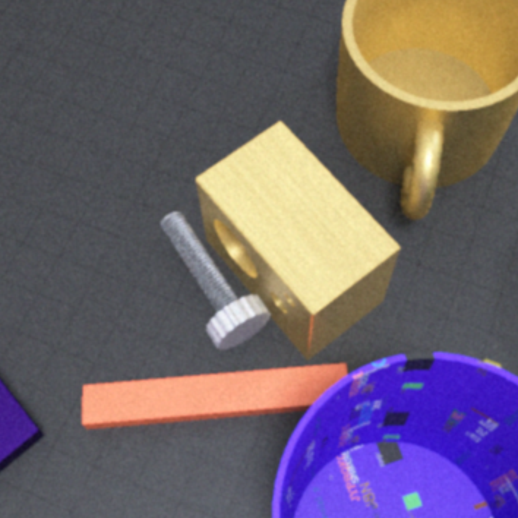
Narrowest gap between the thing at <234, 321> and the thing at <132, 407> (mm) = 10
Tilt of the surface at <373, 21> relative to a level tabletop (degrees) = 89
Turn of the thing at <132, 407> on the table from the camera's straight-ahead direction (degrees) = 88
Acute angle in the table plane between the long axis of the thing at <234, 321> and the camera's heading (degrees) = 30
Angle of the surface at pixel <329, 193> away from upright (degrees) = 90
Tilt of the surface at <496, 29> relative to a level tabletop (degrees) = 89
